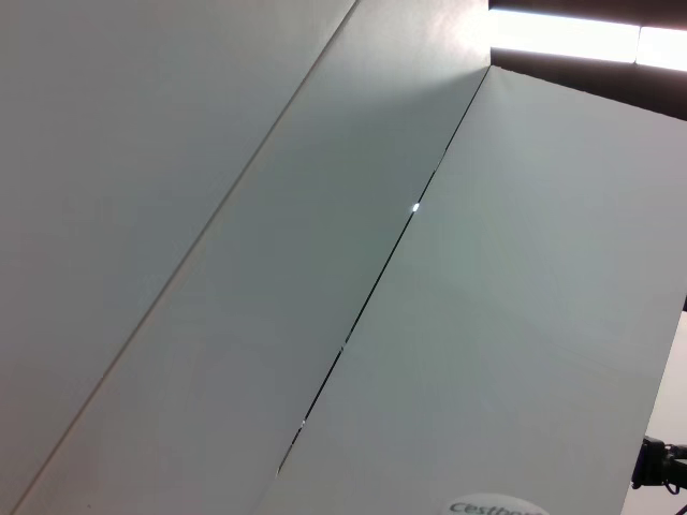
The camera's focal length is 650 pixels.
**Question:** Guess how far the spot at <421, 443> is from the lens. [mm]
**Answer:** 862

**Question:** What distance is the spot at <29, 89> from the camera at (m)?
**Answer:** 0.378

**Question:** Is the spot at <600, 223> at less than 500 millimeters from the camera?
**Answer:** No

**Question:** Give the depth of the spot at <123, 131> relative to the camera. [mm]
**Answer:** 449

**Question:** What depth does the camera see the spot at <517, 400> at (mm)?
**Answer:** 869

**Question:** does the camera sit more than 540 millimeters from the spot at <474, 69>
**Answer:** Yes

